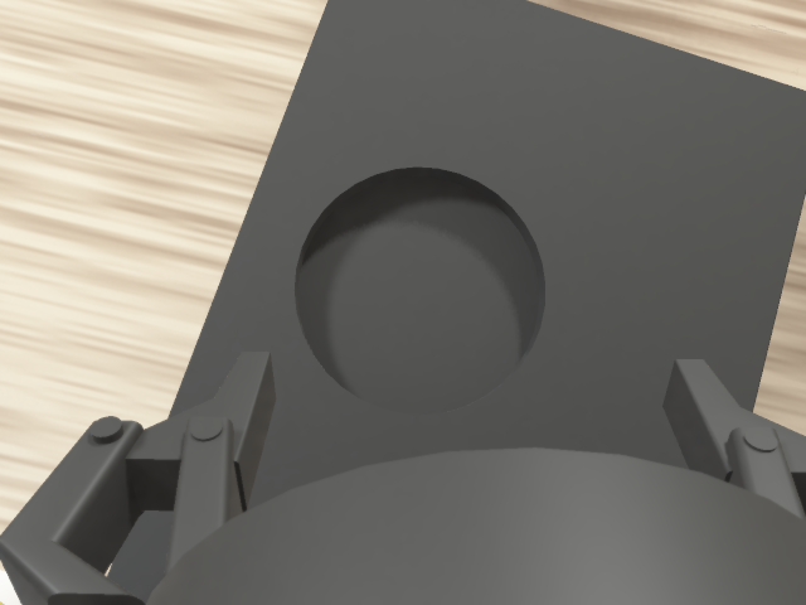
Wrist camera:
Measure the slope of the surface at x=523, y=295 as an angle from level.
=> approx. 0 deg
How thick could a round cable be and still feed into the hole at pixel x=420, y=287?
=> approx. 0.055 m
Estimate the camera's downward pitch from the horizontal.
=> approx. 80 deg
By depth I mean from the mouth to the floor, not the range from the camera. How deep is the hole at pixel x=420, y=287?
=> approx. 0.006 m
